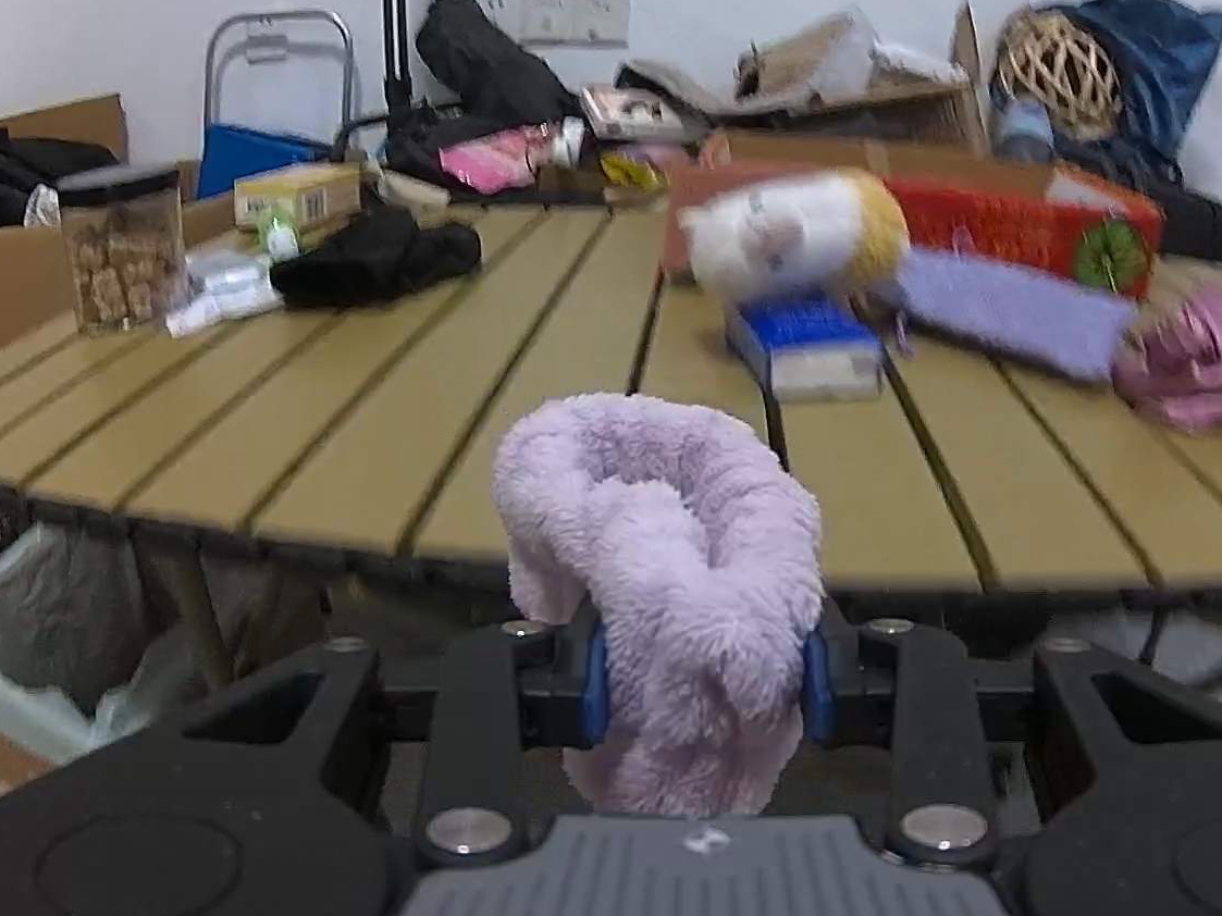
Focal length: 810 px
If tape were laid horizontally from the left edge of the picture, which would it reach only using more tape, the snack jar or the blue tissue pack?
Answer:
the blue tissue pack
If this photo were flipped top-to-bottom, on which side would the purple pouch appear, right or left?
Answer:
right
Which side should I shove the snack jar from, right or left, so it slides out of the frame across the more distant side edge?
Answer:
left
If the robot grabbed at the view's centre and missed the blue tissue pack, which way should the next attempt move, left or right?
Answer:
right
